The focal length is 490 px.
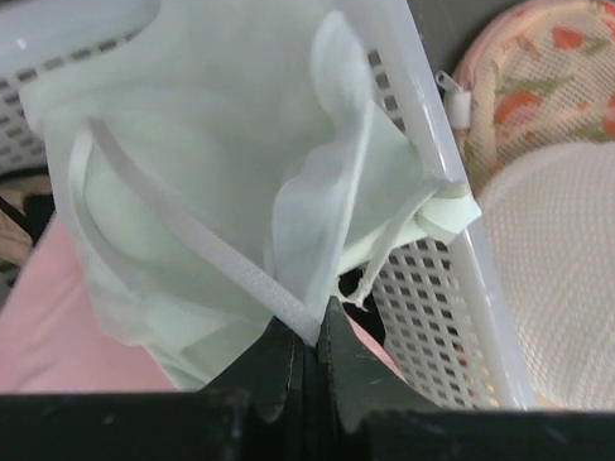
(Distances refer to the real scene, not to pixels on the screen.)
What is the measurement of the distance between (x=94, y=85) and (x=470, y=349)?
0.707 feet

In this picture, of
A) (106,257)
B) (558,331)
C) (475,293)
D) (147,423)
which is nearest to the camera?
(147,423)

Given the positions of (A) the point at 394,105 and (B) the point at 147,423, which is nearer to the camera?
(B) the point at 147,423

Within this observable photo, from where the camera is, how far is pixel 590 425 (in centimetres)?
3.2

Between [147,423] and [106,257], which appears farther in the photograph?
[106,257]

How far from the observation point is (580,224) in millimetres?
219

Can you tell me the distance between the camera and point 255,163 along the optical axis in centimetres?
17.4

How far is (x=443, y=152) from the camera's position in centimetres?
21.7

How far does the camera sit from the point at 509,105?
12.29 inches

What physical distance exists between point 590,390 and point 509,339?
0.05 meters

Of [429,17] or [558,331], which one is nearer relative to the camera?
[558,331]

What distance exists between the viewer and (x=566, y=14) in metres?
0.32

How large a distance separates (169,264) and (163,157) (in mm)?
39

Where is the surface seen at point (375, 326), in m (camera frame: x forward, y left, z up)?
(0.316, -0.044, -0.062)

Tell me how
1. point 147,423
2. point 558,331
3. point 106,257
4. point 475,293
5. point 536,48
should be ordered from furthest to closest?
point 536,48, point 475,293, point 558,331, point 106,257, point 147,423

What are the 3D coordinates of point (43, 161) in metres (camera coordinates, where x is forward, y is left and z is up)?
(0.256, 0.137, 0.036)

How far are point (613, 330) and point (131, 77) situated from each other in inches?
8.04

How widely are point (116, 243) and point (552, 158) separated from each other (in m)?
0.23

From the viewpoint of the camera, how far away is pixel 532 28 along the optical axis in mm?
317

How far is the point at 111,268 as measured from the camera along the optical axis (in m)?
0.16

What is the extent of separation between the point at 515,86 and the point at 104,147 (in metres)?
0.26

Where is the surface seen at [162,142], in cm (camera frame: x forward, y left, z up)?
(17.4, 5.1, 3.1)

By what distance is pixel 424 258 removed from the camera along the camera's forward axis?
258 mm
